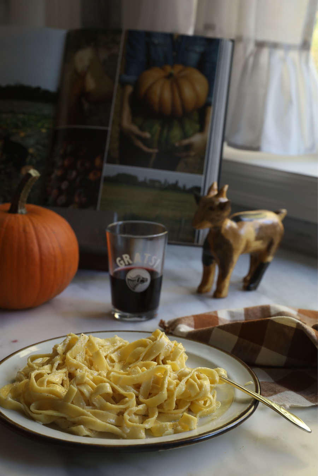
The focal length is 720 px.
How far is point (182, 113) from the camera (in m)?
0.955
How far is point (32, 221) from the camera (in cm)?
77.5
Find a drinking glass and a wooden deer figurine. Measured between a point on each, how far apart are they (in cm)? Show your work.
Drinking glass: at (135, 268), depth ≈ 74.6 cm
Wooden deer figurine: at (235, 240), depth ≈ 81.3 cm
Difference in the image plane ≈ 11.5 cm
Depth difference = 81.3 − 74.6 = 6.7 cm
Total distance = √(difference in the image plane² + depth difference²) = √(11.5² + 6.7²) = 13.3 cm
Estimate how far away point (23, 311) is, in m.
0.777
